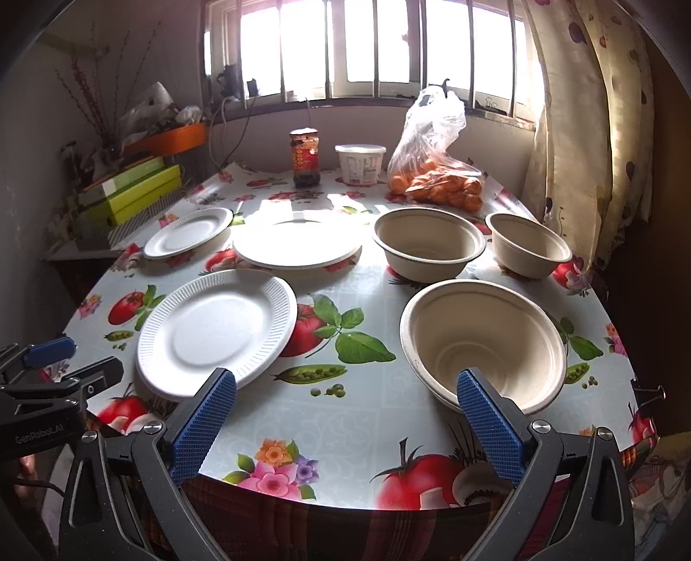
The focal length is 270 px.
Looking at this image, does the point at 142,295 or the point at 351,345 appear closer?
the point at 351,345

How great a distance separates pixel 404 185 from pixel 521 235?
0.26 meters

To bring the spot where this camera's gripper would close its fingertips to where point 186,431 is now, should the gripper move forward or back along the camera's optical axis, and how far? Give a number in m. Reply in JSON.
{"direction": "back", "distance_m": 0.065}

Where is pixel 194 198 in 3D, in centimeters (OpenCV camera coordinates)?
(-36.2, -22.6, 53.5)

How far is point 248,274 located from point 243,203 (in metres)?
0.31

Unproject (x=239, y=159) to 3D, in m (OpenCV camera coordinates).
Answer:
(-0.336, -0.426, 0.726)

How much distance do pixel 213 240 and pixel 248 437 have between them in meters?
0.34

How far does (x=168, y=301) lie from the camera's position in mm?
260

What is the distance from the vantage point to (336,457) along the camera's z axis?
0.15m

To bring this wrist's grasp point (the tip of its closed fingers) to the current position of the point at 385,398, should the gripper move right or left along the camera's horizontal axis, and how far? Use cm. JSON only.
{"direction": "right", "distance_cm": 2.8}

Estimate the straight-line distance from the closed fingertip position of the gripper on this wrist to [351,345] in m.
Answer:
0.10

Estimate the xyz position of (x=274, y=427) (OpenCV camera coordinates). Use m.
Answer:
(-0.049, 0.095, 0.165)

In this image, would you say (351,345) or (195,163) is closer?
(351,345)

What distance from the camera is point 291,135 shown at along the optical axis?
52.3cm

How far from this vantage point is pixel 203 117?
2.090 feet

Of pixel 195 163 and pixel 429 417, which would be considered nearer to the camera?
pixel 429 417

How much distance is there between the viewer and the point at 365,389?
0.625 feet

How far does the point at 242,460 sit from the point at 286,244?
0.28 metres

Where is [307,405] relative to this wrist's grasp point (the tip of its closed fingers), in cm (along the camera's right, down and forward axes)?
(-2.9, 4.6, 5.2)

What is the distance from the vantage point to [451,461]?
0.14m

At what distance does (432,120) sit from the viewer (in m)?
0.41

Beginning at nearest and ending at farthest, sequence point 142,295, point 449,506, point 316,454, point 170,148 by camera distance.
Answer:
point 449,506
point 316,454
point 142,295
point 170,148

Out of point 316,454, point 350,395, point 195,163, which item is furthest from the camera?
point 195,163

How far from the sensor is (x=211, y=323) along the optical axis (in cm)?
24.6

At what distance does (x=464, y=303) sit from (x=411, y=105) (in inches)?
26.97

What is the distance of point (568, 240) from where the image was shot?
1.420 ft

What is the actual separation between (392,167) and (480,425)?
1.720ft
